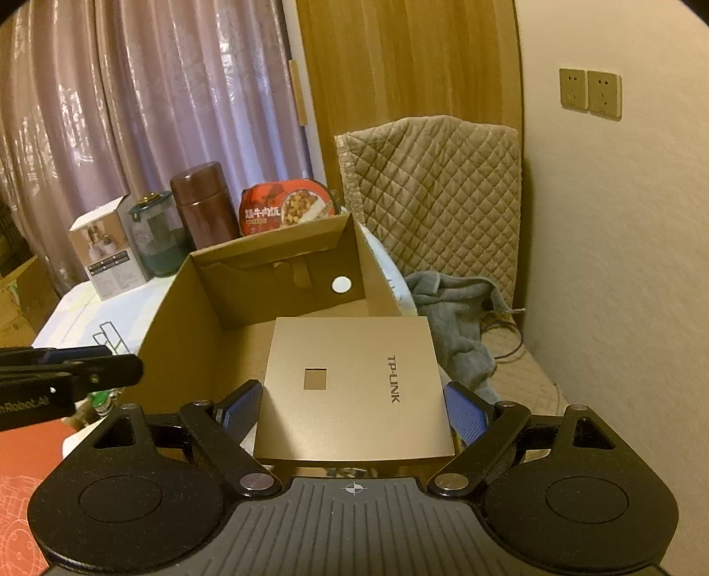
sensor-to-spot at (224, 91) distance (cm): 110.8
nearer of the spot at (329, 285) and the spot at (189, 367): spot at (189, 367)
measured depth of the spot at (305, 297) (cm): 43.3
